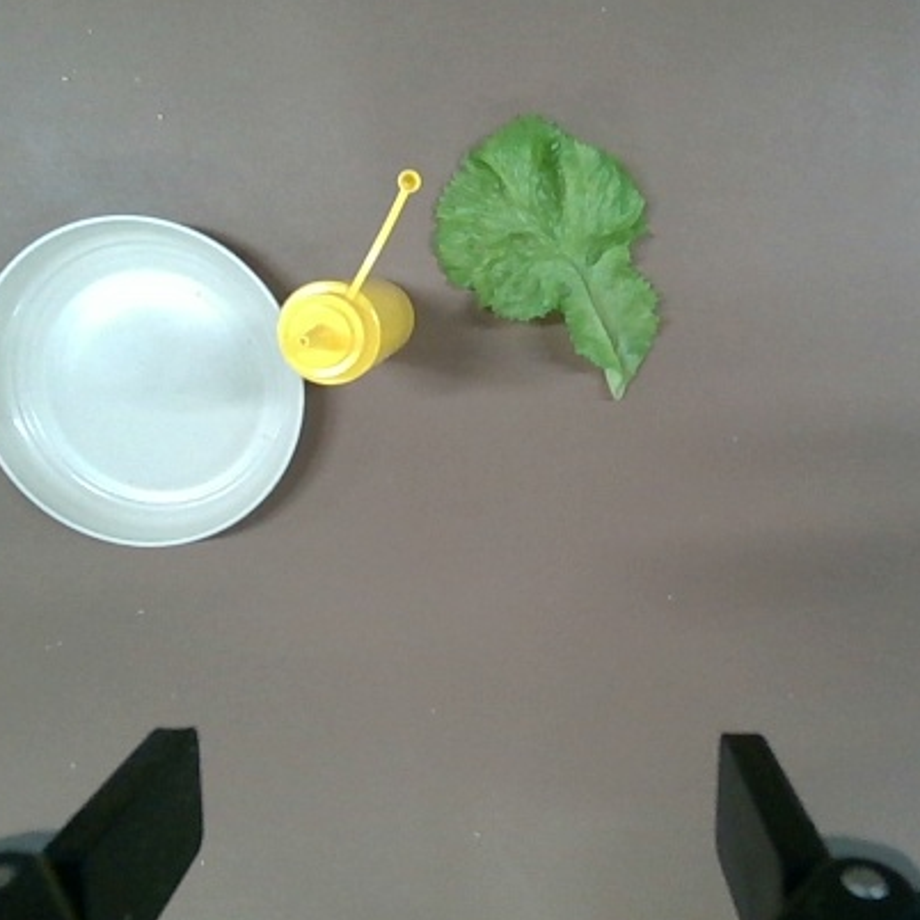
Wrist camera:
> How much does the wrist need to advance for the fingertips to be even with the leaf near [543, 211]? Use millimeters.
369 mm.
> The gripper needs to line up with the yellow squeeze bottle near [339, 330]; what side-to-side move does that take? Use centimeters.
7.0 cm left.
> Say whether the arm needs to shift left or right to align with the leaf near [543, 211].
Right.
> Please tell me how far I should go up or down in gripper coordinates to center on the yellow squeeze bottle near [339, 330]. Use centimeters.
7.7 cm up.
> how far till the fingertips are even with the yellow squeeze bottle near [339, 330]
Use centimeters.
24.4 cm.
